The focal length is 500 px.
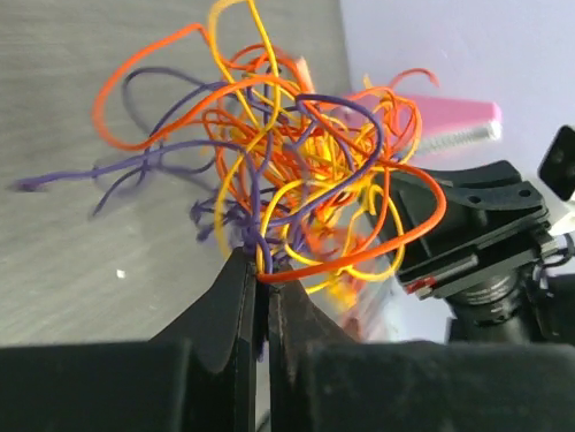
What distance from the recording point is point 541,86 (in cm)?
67.7

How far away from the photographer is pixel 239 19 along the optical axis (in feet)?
1.490

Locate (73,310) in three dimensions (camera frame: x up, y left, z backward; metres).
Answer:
(-0.053, 0.121, -0.276)

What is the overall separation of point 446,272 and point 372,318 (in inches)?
18.05

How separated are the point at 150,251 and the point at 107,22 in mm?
150

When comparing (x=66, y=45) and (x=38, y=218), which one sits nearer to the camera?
(x=38, y=218)

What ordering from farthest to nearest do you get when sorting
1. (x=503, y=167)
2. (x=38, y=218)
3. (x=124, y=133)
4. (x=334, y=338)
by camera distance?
(x=503, y=167)
(x=124, y=133)
(x=38, y=218)
(x=334, y=338)

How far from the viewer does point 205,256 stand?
1.288 feet

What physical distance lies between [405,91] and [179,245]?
505 mm

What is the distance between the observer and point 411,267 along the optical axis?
0.323 metres

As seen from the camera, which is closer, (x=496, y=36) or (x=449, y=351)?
(x=449, y=351)

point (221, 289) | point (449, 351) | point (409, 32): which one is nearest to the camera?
point (449, 351)

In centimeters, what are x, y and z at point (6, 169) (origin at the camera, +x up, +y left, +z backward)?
(2.3, 14.1, -24.3)

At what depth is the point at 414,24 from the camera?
28.25 inches

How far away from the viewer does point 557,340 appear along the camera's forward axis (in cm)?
34.8

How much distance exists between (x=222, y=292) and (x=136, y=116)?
0.250 metres

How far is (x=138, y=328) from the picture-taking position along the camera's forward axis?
0.323 m

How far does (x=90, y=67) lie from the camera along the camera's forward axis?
0.294 metres

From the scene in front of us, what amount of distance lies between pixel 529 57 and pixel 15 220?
66.8 cm

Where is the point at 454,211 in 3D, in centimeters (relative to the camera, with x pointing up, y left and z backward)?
(0.3, -10.6, -31.7)

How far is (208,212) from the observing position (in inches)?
15.71

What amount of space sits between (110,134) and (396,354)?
0.995 feet

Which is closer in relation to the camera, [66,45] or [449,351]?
[449,351]
